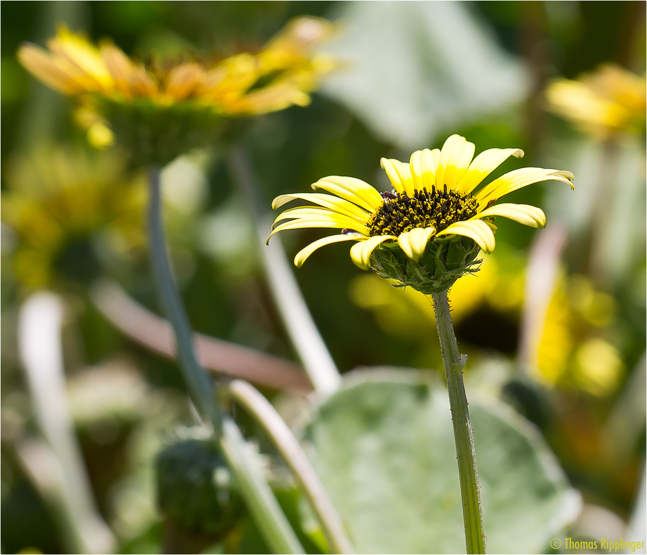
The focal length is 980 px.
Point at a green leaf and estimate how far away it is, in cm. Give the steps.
Location: (420, 467)
Edges: (306, 428), (576, 514)
Size in pixels = sqrt((576 - 306)**2 + (514 - 428)**2) = 283 px
Physical size ~ 5.4 cm
Distance = focal length * physical size / size in pixels = 980 * 5.4 / 283 = 18.7 cm
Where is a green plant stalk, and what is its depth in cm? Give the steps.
Location: (207, 394)
Edges: (151, 168), (278, 551)
Size in pixels = sqrt((278 - 151)**2 + (551 - 168)**2) = 404 px
Physical size ~ 6.9 cm
Distance = focal length * physical size / size in pixels = 980 * 6.9 / 404 = 16.7 cm
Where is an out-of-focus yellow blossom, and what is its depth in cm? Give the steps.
Location: (178, 87)
Edges: (33, 74), (333, 64)
Size in pixels = sqrt((333 - 33)**2 + (74 - 64)**2) = 300 px
Physical size ~ 5.7 cm
Distance = focal length * physical size / size in pixels = 980 * 5.7 / 300 = 18.6 cm
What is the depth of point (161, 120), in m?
0.183
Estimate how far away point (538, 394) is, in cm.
21.7
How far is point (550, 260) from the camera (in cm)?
26.6
